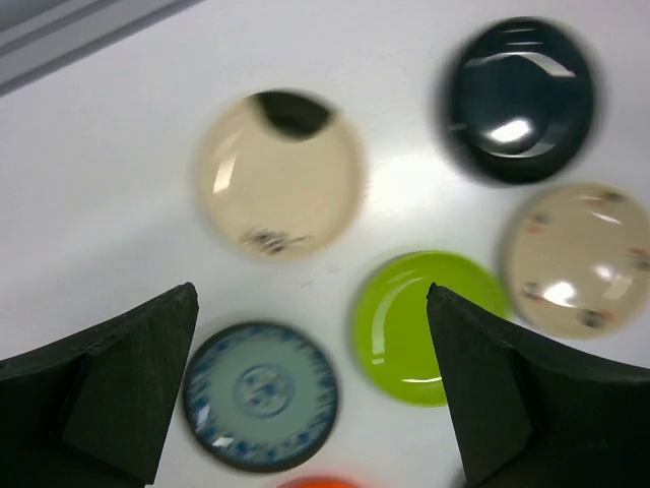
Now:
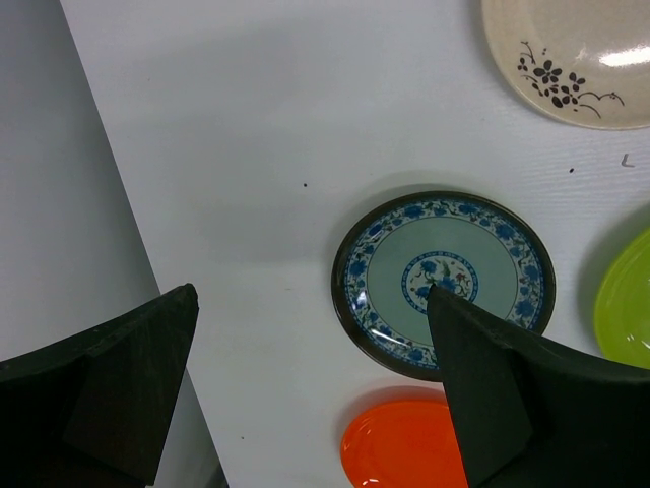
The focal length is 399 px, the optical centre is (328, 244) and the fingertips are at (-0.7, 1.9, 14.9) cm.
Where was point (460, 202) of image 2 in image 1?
[264, 327]
